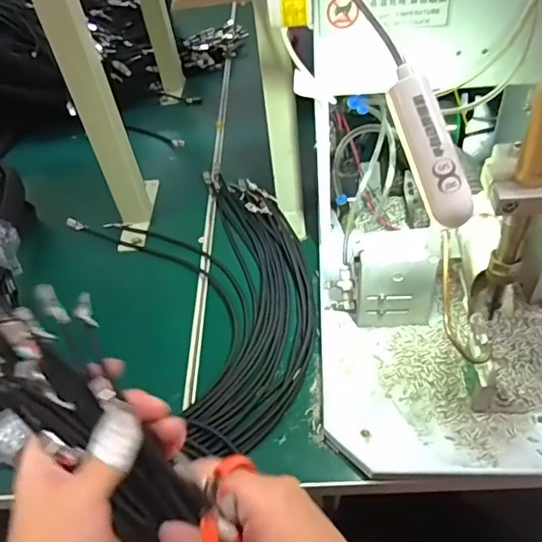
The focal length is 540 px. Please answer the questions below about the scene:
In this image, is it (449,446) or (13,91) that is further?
(13,91)

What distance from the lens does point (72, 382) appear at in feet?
0.956

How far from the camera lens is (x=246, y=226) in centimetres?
60.8

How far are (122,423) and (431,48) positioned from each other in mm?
348

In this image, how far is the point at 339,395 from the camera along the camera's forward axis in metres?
0.444

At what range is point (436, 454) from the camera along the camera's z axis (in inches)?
15.71

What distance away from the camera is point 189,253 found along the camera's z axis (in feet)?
1.943

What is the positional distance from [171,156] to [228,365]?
357 mm

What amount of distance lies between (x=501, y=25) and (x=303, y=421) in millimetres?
336

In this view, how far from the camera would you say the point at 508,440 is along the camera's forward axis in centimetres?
40.1

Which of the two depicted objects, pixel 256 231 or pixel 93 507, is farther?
pixel 256 231

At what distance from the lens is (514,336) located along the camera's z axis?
1.516ft

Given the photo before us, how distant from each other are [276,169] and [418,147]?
30.7cm

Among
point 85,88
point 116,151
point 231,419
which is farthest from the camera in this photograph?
point 116,151

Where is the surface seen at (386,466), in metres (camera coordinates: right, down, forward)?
(0.086, 0.144, 0.397)

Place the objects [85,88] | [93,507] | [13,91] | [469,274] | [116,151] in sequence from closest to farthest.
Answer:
1. [93,507]
2. [469,274]
3. [85,88]
4. [116,151]
5. [13,91]

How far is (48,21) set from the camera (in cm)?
46.4

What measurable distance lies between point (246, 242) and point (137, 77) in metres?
0.406

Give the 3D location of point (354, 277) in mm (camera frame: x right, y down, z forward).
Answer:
(72, 5, 464)

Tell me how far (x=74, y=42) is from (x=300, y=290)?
12.08 inches

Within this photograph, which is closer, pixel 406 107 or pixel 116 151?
pixel 406 107

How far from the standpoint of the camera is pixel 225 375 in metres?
0.475

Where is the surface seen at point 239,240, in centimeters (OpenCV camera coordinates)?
(-3.5, -3.4, 59.6)
